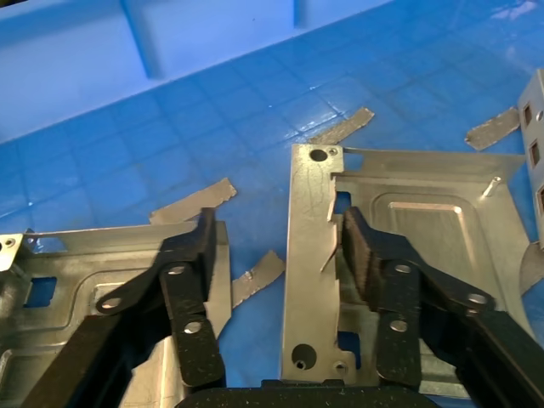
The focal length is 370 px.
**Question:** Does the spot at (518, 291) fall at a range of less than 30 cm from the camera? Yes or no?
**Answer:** Yes.

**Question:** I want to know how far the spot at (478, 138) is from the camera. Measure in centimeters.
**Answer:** 21.0

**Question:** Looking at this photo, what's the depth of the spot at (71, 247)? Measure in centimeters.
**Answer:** 16.3

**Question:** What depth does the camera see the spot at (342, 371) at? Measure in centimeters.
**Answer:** 11.4

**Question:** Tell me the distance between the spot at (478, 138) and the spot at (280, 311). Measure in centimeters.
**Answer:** 14.9

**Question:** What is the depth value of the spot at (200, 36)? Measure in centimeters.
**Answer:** 23.6

